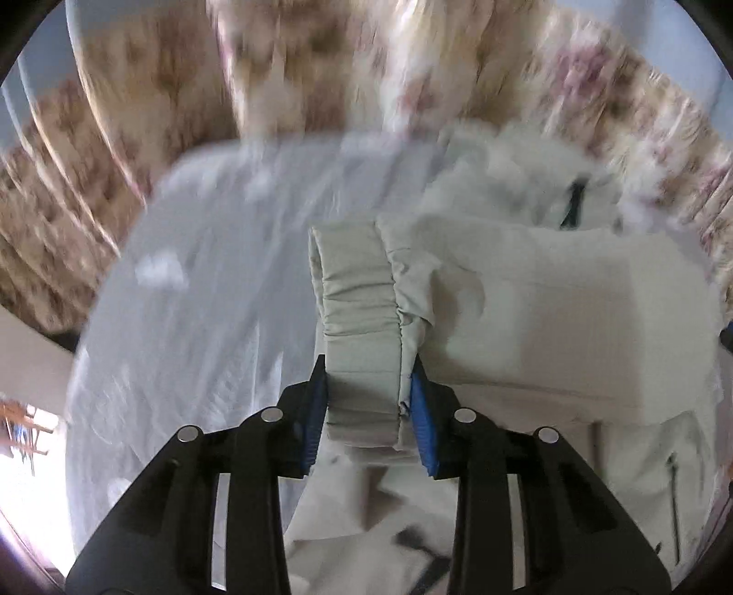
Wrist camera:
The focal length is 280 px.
### In this picture, how far from the camera is pixel [215, 304]? Answer in cm. A rough figure will do. Spell it out.
twenty centimetres

### In this picture, how far from the camera is pixel [285, 157]? Answer in cm. A rough figure will do. Spell it out.
thirty centimetres

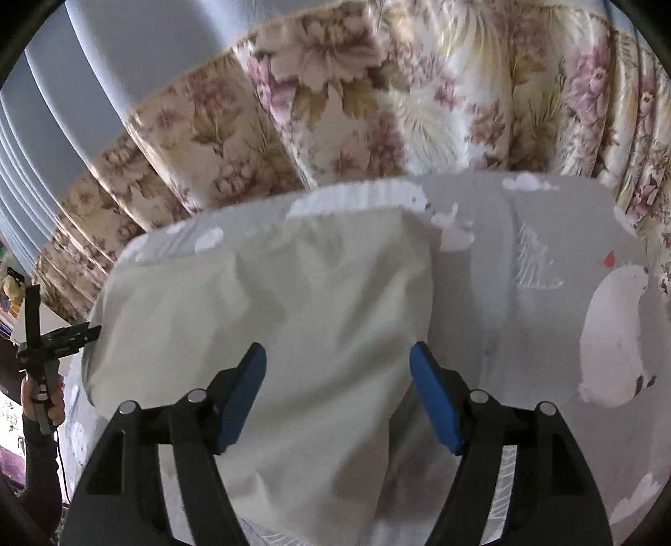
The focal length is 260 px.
### In this picture, how far from the camera is pixel [308, 307]? Answer in cm. A rough figure will do. Spell it out.
eighteen centimetres

### In this picture, how far from the camera is pixel [401, 113]? Answer in cm. A rough figure will do. Spell it out.
thirty-two centimetres

